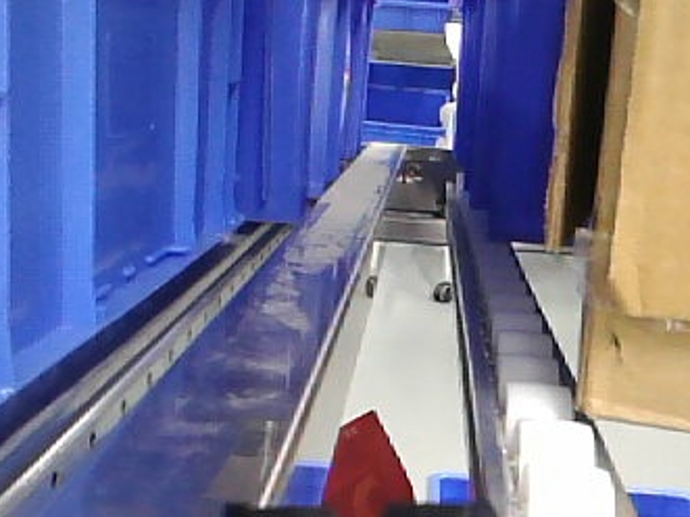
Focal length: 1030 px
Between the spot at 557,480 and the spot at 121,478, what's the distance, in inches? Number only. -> 4.5
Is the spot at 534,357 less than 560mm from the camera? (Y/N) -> Y
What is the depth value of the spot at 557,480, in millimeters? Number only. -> 277
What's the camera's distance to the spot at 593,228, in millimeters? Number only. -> 307
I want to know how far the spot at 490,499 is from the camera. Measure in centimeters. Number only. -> 28.8
